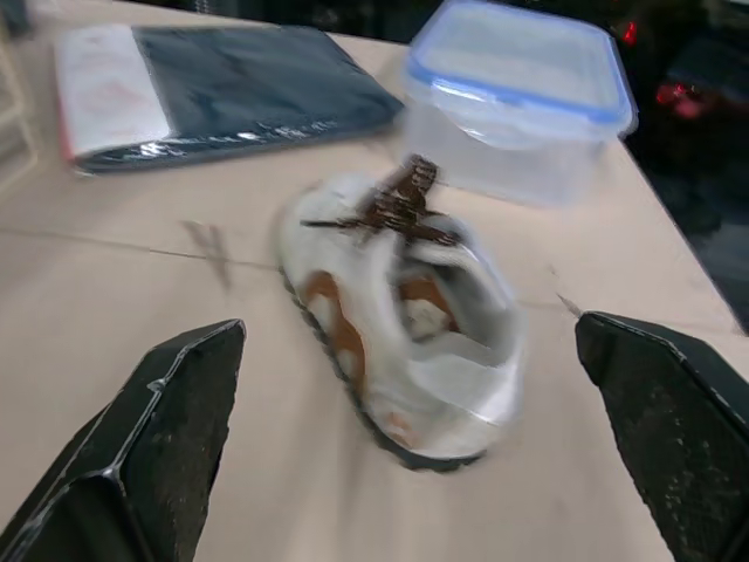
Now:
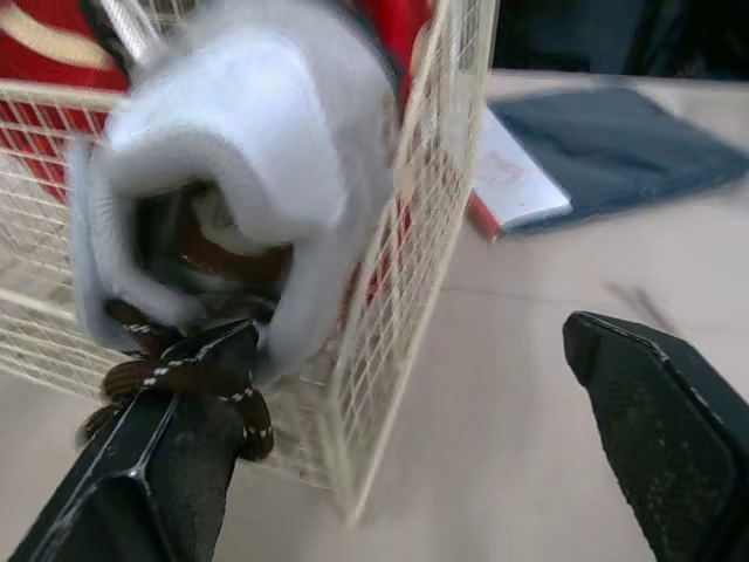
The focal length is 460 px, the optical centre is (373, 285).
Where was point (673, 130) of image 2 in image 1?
[338, 73]
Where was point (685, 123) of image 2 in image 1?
[356, 69]
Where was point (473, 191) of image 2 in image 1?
[59, 117]
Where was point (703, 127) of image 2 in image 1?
[386, 77]
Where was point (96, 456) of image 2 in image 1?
on the gripper
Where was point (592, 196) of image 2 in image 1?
[206, 128]
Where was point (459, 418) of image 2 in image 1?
out of view
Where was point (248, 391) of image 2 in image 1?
on the gripper
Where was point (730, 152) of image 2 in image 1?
[380, 97]
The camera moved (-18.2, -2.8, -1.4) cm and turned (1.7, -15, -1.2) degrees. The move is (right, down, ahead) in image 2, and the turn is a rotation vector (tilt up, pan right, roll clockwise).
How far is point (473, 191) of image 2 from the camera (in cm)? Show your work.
Same point in image 1: (59, 117)
Lens distortion: small
With the camera's turn undone = (59, 117) rotated by (-1.7, 15, 1.2) degrees = (217, 147)
Disparity in x = 217 - 473 = -256 px
Pixels from centre = 217 - 373 = -156 px
Depth = (focal length * move right - pixels from centre * move ahead) / disparity = (460 * (-18.2) - (-156) * (-1.4)) / (-256) = (-8372 - 218.4) / (-256) = -8590.4 / (-256) = 33.6 cm
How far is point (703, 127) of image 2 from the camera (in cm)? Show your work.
Same point in image 1: (386, 77)
Lens distortion: too large to triangulate
Depth by eye ≈ 41.6 cm
